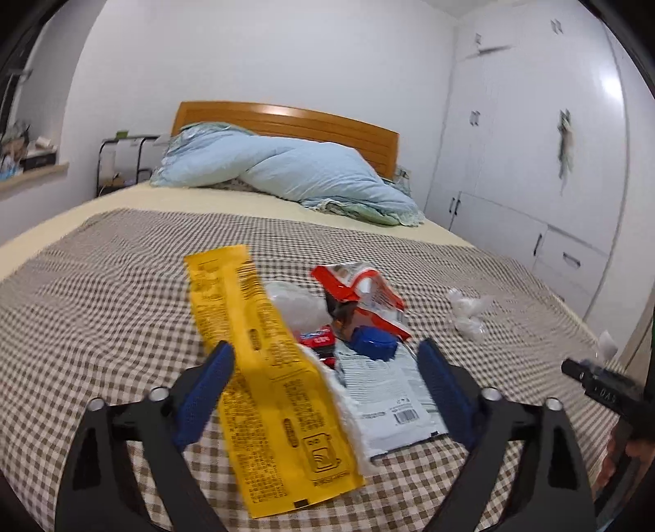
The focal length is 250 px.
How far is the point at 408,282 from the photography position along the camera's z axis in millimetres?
496

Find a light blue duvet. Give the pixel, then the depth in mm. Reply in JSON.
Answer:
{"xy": [286, 172], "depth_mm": 1085}

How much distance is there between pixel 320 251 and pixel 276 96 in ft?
5.49

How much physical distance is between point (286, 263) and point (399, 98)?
206.2cm

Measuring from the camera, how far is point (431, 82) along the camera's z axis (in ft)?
5.38

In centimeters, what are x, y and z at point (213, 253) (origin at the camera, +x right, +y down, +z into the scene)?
(-10.4, -2.1, 22.1)

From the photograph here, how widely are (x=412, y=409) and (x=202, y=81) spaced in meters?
2.25

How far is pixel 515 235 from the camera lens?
118.1 cm

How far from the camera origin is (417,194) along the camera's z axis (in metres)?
2.08

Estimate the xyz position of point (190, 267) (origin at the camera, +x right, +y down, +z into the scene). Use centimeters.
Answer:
(-12.1, -0.8, 20.7)

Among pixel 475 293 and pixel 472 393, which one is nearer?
pixel 472 393

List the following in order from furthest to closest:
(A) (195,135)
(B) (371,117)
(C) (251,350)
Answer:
(B) (371,117) → (A) (195,135) → (C) (251,350)

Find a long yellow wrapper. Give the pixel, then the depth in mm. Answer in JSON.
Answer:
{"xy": [270, 381], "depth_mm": 153}

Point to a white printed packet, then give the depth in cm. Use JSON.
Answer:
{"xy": [388, 401], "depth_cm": 19.7}

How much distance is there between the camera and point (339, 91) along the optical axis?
1.61 m

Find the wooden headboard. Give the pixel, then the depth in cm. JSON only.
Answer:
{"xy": [286, 123], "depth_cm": 159.3}

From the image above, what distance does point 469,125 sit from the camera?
1512mm

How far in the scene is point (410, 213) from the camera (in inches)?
43.70

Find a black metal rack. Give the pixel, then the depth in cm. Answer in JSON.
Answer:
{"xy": [123, 164], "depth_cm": 132.0}

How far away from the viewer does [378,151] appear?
1.80m

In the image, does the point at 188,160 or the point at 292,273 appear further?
the point at 188,160

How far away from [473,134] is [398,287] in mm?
1827

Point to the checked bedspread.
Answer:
[102,295]
